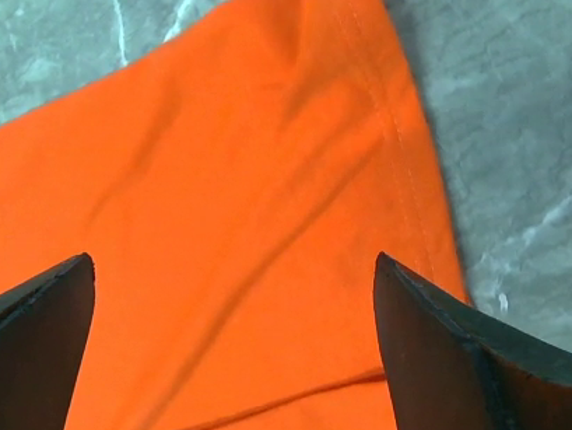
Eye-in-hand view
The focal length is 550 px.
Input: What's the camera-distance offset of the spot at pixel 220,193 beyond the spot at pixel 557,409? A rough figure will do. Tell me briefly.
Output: 20 cm farther.
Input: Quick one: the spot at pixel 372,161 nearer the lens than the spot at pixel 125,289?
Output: yep
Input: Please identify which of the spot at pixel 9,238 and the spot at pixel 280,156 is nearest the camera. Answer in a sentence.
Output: The nearer one is the spot at pixel 280,156.
